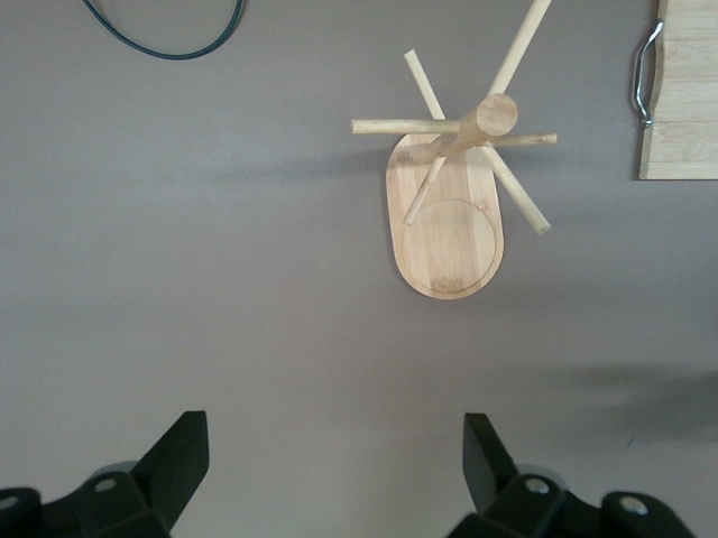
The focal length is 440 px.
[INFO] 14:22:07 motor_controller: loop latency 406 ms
farther from camera: the surface at [342, 489] or the surface at [75, 71]?
Answer:
Farther: the surface at [342, 489]
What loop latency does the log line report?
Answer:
The log line reports a loop latency of 406 ms.
Can you tell how far the rack near [449, 225] is from the camera? Use millimeters. Roughly is fine.
Answer:
The depth is 547 mm.
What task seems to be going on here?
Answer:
Unclear; possibly approaching the wooden stand.
How far does the surface at [206, 304] lie from the point of view of this shot? Use millimeters. Roughly is fine.
Answer:
587 mm.
What's the distance from my viewpoint to the surface at [174, 121]? Use millimeters. Roughly is fine.
Answer:
Maybe 544 mm.
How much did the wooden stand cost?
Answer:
Can't tell from the photo.
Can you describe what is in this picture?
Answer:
A wooden stand with several pegs sits on a plain grey surface, with a dark cable loop, part of a wooden item with a metal handle, and two black gripper fingers at the edges.
